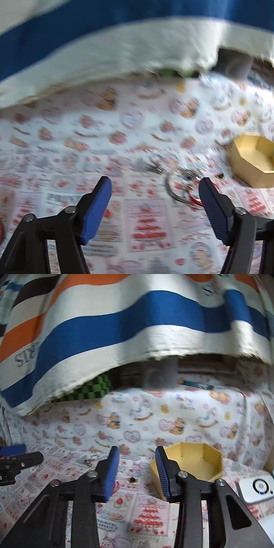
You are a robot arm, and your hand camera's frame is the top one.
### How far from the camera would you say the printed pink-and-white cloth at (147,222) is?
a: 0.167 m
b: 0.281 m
a: 0.167 m

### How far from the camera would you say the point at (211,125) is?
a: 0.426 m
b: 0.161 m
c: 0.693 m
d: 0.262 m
d: 0.262 m

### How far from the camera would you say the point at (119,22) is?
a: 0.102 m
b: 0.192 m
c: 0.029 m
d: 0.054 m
a: 0.102 m

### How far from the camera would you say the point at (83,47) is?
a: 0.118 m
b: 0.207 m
a: 0.118 m

